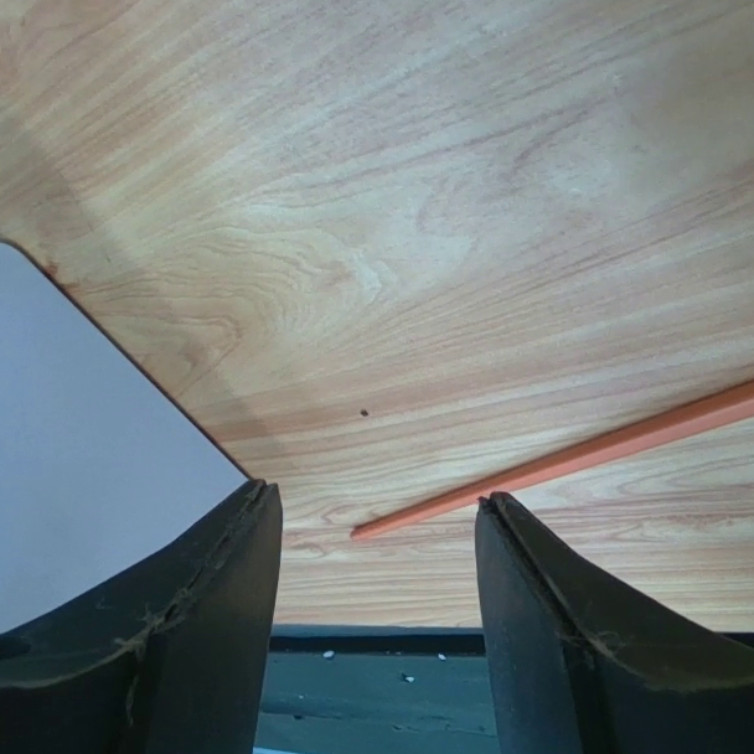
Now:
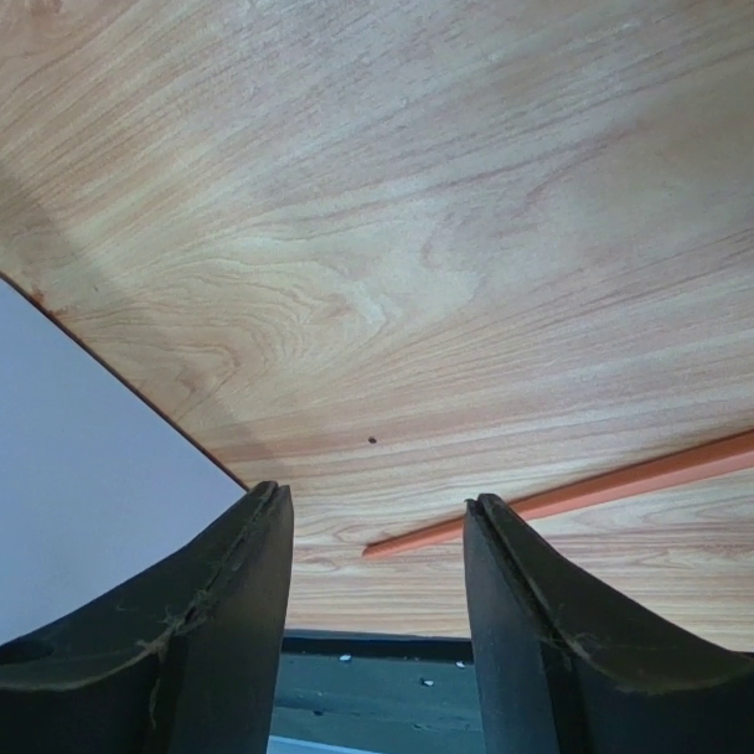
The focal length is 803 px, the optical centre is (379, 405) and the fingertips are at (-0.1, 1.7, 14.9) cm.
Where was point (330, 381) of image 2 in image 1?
[327, 351]
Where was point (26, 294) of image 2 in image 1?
[40, 266]
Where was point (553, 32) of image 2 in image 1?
[541, 5]
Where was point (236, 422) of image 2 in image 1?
[234, 397]
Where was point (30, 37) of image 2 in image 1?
[67, 10]
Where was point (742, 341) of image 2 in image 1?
[708, 302]
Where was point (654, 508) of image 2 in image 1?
[629, 478]
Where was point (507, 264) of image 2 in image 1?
[495, 229]
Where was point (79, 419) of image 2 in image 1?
[84, 389]
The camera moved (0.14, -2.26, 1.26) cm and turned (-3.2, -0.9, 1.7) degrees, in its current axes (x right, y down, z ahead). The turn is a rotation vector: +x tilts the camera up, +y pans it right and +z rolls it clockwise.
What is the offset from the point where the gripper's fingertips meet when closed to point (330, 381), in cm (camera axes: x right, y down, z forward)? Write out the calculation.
In image 1: (327, 351)
Lens distortion: small
With the camera's turn undone = (327, 351) rotated by (3.2, 0.9, -1.7) degrees = (337, 307)
Disparity in y = 307 - 381 = -74 px
Pixels from centre = 307 - 405 = -98 px
Depth = (focal length * move down - pixels from centre * move ahead) / disparity = (803 * (-2.26) - (-98) * 1.26) / (-74) = (-1814.78 - (-123.48)) / (-74) = -1691.3 / (-74) = 22.9 cm
Right of the camera = (x - centre x) * depth / focal length = (330 - 379) * 22.9 / 803 = -1.4 cm
Down from the camera = (y - centre y) * depth / focal length = (381 - 405) * 22.9 / 803 = -0.7 cm
Offset = (right, down, depth) - fingertips = (-1.4, -0.7, 22.9) - (-0.1, 1.7, 14.9) = (-1.3, -2.4, 8.0) cm
Would closing now pinch that exact spot? no
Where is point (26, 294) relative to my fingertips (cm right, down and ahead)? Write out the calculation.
In image 1: (40, 266)
Lens distortion: small
With the camera's turn undone = (40, 266) rotated by (3.2, 0.9, -1.7) degrees = (47, 230)
Disparity in y = 230 - 294 = -64 px
Pixels from centre = 230 - 405 = -175 px
Depth = (focal length * move down - pixels from centre * move ahead) / disparity = (803 * (-2.26) - (-175) * 1.26) / (-64) = (-1814.78 - (-220.5)) / (-64) = -1594.28 / (-64) = 24.9 cm
Right of the camera = (x - centre x) * depth / focal length = (26 - 379) * 24.9 / 803 = -10.9 cm
Down from the camera = (y - centre y) * depth / focal length = (294 - 405) * 24.9 / 803 = -3.4 cm
Offset = (right, down, depth) - fingertips = (-10.9, -3.4, 24.9) - (-0.1, 1.7, 14.9) = (-10.8, -5.1, 10.0) cm
Would closing now pinch that exact spot? no
